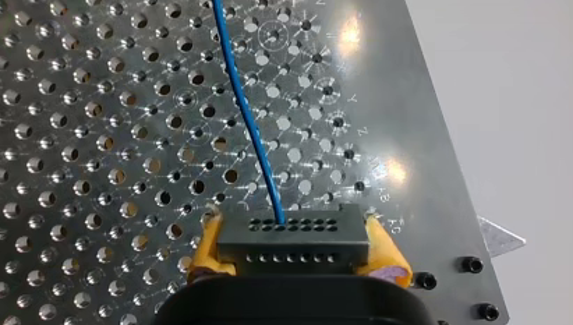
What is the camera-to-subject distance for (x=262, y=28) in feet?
0.811

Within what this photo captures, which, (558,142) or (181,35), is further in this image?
(558,142)

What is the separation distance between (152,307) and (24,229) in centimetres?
8.3

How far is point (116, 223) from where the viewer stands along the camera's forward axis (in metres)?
0.236

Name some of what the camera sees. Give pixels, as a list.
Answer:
- blue cable [250, 116]
- grey connector [292, 239]

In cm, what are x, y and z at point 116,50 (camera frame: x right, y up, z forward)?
(-9.6, 6.3, 24.0)

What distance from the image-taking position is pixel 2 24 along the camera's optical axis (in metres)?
0.236

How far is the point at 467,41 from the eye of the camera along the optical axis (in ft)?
0.895

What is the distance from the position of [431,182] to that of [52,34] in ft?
0.766

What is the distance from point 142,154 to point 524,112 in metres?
0.240

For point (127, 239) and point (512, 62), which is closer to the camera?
point (127, 239)

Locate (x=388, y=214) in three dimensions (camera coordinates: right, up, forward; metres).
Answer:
(0.060, -0.031, 0.248)

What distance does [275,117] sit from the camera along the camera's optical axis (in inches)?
9.65

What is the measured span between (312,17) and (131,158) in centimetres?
13.3

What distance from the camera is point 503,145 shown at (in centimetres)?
27.2

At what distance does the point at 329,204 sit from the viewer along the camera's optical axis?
0.246m

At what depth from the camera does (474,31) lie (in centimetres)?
27.3
